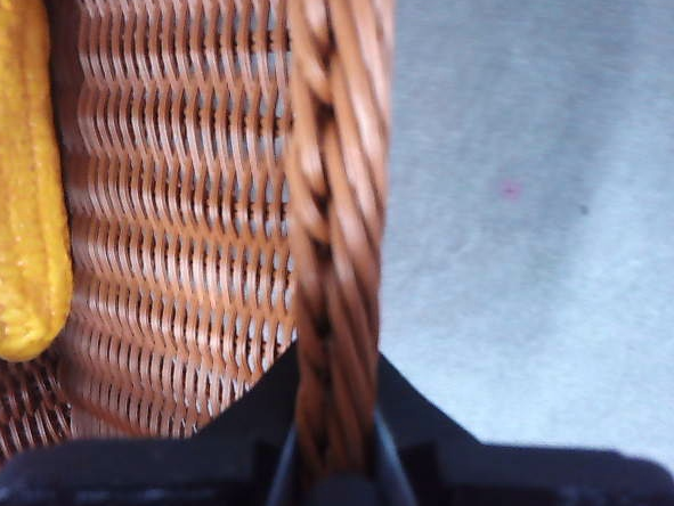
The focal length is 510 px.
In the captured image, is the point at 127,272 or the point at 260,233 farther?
the point at 127,272

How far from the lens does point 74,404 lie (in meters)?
0.23

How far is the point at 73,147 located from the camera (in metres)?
0.21

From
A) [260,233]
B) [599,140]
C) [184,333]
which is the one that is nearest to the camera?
[260,233]

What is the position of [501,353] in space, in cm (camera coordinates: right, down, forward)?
(9.2, 5.6, 28.9)

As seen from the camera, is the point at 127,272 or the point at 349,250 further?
the point at 127,272

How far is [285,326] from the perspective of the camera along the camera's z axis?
179mm

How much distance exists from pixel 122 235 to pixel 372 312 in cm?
14.9

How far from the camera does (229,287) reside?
0.19 meters

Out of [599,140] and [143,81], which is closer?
[143,81]

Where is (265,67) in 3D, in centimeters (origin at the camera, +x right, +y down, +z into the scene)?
(-2.3, -6.0, 16.6)

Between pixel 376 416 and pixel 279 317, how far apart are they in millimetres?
95

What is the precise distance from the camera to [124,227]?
0.659 ft

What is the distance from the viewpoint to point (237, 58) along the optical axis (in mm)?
170

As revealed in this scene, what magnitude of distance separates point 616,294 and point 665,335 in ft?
0.11

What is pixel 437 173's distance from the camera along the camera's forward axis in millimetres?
274

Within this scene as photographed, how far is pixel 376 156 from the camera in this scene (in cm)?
7.8

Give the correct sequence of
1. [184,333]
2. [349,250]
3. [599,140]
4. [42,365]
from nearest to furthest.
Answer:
[349,250] < [184,333] < [42,365] < [599,140]

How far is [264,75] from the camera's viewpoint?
0.17m

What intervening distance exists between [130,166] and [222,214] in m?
0.04

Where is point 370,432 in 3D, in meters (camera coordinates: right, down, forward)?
(0.005, 0.030, 0.086)

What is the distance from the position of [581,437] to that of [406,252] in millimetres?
142

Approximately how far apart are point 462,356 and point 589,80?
0.16m
